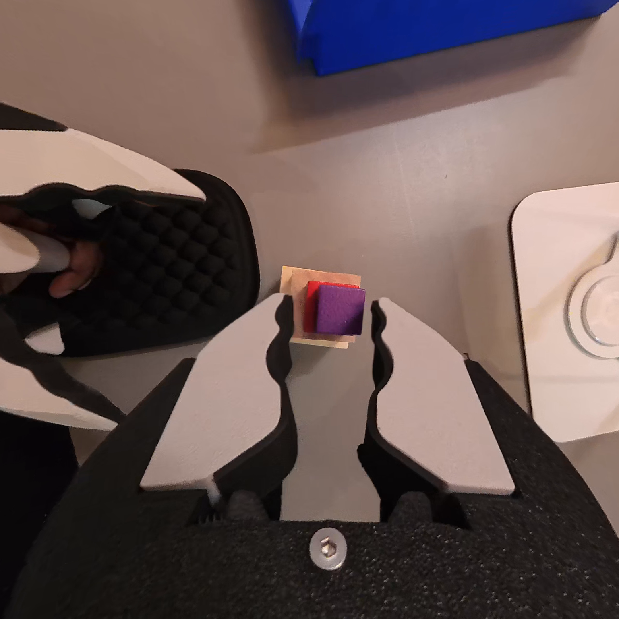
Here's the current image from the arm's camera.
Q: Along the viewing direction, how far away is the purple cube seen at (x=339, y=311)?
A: Around 13.6 centimetres.
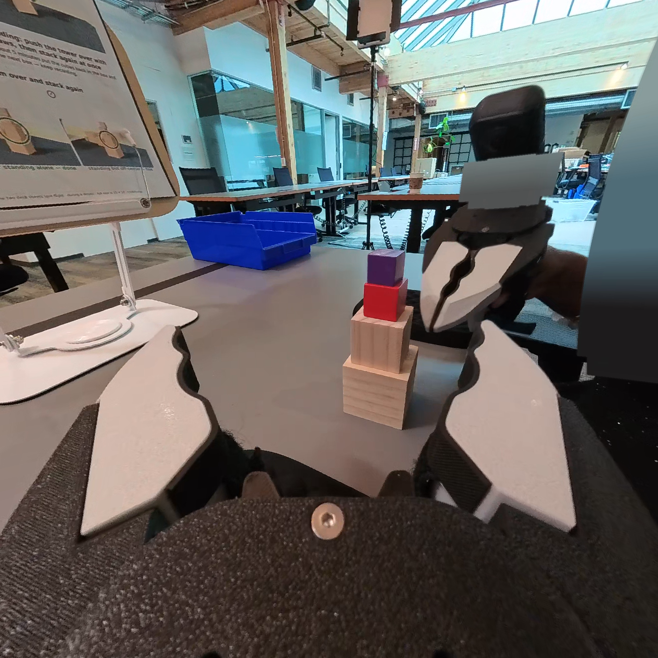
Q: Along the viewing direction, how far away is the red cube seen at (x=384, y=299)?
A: Around 19.0 centimetres.
